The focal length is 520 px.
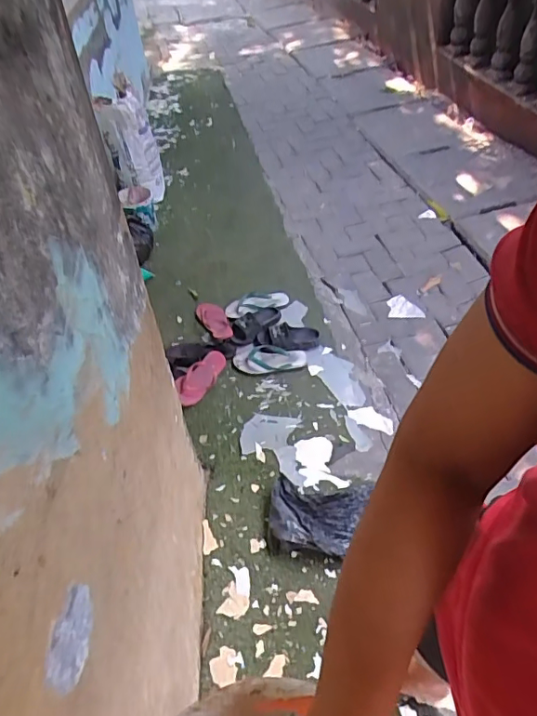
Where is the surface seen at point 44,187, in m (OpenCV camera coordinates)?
(-0.248, -0.189, 0.573)

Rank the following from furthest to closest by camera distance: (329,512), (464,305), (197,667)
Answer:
(464,305), (329,512), (197,667)

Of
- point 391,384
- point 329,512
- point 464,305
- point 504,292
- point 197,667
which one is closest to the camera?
point 504,292

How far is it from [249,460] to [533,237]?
1338mm

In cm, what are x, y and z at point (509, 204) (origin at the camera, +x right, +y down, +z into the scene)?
(113.3, -72.3, 243.2)

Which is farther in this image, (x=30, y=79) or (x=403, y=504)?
(x=30, y=79)

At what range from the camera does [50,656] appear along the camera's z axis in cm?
49.2

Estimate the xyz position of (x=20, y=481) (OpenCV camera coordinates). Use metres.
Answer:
(-0.219, 0.109, 0.459)

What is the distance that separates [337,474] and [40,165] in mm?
1196

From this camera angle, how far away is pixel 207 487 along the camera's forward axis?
1509 mm

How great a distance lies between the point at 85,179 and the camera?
724 mm

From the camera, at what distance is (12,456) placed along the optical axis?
449mm

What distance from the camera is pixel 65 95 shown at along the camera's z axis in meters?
0.693

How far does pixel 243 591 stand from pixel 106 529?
0.750 metres

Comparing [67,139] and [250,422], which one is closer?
[67,139]

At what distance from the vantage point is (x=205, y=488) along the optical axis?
150.1 cm

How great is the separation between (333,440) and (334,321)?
55.7 centimetres

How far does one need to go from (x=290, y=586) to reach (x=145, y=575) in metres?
0.592

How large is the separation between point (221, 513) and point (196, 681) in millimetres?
407

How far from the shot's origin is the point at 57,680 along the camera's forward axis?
1.631 feet

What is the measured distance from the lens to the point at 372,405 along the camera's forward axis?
5.641 feet

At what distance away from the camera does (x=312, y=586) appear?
4.264 ft

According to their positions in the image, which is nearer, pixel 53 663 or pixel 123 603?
pixel 53 663
